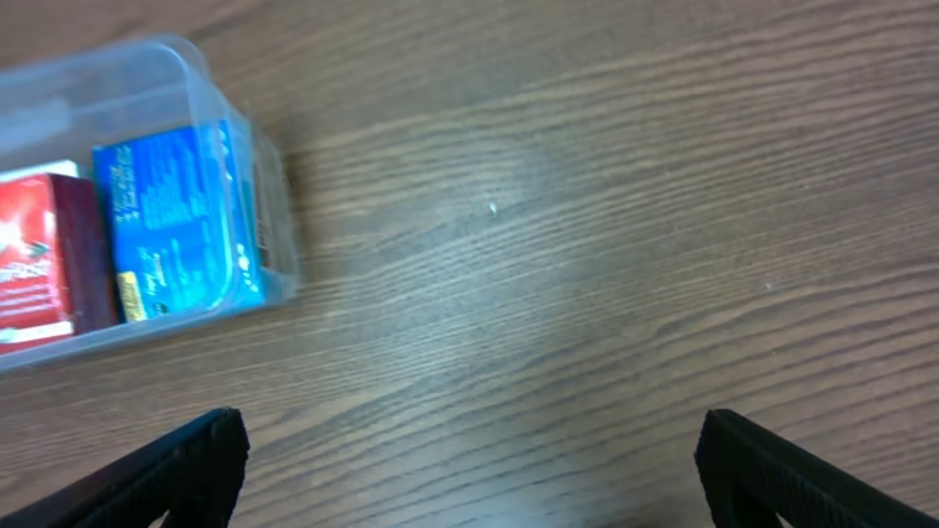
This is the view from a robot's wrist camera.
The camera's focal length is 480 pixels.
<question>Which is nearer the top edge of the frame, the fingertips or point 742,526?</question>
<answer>the fingertips</answer>
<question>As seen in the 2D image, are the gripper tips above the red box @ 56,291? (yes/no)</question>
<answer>no</answer>
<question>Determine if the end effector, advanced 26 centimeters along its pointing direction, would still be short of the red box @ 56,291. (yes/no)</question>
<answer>no</answer>
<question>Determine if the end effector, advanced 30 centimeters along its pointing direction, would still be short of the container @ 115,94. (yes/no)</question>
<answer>no</answer>
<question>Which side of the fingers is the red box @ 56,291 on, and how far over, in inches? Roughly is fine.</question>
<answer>left: 8 inches</answer>
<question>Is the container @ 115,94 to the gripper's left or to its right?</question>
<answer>left</answer>
